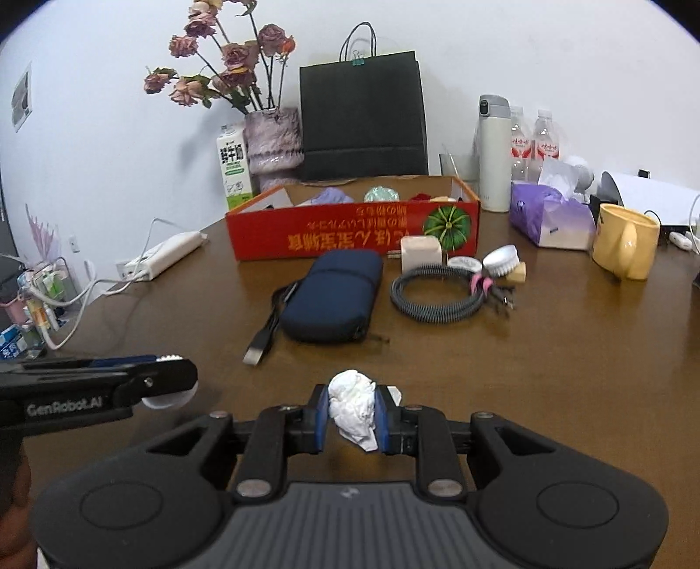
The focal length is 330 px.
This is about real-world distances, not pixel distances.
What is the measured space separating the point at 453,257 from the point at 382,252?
88mm

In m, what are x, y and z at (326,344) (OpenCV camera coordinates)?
(-0.020, 0.023, 0.253)

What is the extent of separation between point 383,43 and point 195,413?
0.770 metres

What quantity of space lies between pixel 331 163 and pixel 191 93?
0.345 meters

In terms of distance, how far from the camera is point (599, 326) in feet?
0.767

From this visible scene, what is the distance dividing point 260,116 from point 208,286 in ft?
1.437

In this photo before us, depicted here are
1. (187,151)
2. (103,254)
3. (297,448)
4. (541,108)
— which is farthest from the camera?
(103,254)

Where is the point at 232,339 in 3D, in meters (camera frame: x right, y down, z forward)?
(-0.104, 0.022, 0.272)

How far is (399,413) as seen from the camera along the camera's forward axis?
0.102m

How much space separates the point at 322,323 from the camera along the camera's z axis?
0.241 metres

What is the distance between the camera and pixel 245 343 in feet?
0.868

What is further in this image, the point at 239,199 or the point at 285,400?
the point at 239,199

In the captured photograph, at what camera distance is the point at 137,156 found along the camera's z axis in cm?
83.0

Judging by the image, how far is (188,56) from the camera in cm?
61.6

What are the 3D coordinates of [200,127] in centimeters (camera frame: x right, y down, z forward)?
(-42.9, -53.1, 73.8)

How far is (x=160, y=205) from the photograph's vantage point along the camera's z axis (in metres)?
0.912

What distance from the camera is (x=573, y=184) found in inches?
13.74

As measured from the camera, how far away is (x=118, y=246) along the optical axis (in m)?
1.062

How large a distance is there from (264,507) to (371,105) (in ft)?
2.165

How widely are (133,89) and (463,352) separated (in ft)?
3.971

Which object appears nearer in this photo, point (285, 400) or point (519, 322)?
point (285, 400)

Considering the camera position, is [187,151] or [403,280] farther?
[187,151]

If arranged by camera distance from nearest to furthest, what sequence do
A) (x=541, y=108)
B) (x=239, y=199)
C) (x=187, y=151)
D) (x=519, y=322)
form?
(x=519, y=322), (x=541, y=108), (x=239, y=199), (x=187, y=151)
